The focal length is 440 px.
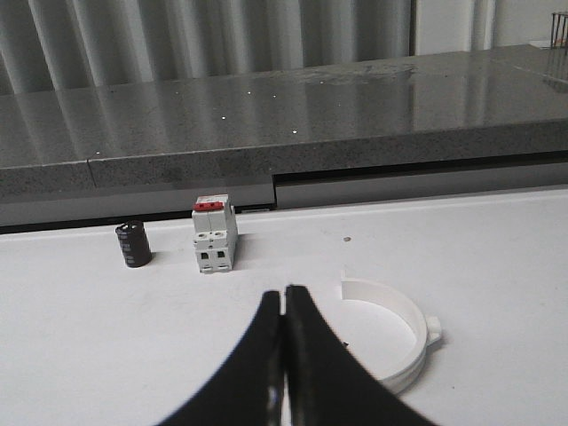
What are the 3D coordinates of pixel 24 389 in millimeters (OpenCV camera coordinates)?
(-205, 149, 352)

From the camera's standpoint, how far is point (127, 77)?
1100 millimetres

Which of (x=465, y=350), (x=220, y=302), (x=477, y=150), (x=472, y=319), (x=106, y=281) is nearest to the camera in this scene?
(x=465, y=350)

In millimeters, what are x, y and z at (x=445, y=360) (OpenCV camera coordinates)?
(126, 121, 337)

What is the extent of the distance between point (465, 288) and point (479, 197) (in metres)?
0.203

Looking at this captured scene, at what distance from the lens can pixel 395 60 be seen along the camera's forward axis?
1014 millimetres

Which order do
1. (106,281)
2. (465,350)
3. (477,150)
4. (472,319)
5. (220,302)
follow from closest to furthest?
(465,350)
(472,319)
(220,302)
(106,281)
(477,150)

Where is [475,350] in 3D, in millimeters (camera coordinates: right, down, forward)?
(151, 115, 343)

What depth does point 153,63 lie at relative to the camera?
1.057 metres

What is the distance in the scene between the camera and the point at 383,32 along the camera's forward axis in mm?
1041

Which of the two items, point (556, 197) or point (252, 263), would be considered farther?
point (556, 197)

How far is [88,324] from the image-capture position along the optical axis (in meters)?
0.418

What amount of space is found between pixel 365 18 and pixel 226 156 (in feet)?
2.121

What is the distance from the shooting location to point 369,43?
104.2 cm

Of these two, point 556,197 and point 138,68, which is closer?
point 556,197

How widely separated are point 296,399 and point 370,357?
28.3cm

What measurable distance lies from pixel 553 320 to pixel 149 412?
328 millimetres

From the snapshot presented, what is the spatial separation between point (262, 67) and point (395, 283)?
0.781 m

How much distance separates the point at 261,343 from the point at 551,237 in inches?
19.26

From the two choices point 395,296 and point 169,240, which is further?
point 169,240

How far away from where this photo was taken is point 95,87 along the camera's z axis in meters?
1.059

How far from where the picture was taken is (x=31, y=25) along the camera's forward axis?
1050mm

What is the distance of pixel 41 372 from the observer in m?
0.367
